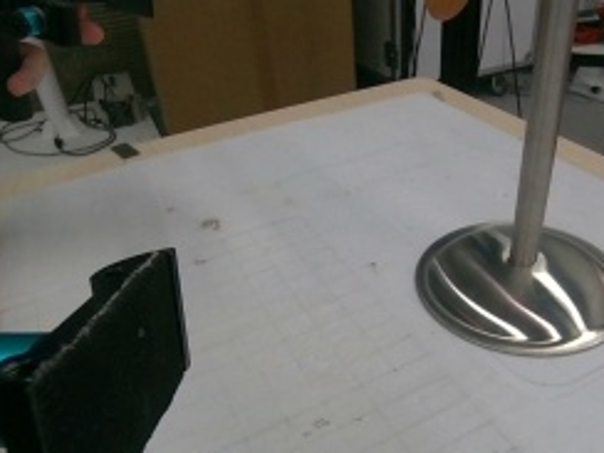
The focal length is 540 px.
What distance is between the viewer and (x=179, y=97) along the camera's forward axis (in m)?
1.999

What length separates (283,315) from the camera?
1.214 feet

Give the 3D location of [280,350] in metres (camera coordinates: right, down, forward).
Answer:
(-0.012, 0.079, 0.341)

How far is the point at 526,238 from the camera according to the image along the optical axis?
1.133 feet

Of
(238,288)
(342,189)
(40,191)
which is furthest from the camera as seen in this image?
(40,191)

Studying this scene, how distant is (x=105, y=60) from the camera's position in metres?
2.694

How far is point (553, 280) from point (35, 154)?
2337mm

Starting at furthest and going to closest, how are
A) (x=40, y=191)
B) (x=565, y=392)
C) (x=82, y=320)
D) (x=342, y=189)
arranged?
(x=40, y=191) → (x=342, y=189) → (x=565, y=392) → (x=82, y=320)

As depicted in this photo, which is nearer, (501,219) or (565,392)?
(565,392)

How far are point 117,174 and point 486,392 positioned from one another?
451mm

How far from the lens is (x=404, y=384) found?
30.4 cm

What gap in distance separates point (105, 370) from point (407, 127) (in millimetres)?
582

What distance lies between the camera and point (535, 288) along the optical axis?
34.5cm

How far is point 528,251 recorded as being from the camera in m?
0.351

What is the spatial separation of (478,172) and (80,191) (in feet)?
1.303

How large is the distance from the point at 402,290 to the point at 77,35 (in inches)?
10.29

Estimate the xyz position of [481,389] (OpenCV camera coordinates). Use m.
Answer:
(0.102, 0.093, 0.293)

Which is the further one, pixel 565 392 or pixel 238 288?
pixel 238 288

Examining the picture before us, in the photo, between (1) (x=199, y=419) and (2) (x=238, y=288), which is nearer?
(1) (x=199, y=419)

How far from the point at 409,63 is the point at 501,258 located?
1312 mm

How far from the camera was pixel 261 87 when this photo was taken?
2.076m

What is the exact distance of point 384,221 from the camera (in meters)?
0.454

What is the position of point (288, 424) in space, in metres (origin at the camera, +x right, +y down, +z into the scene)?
(-0.007, 0.109, 0.293)
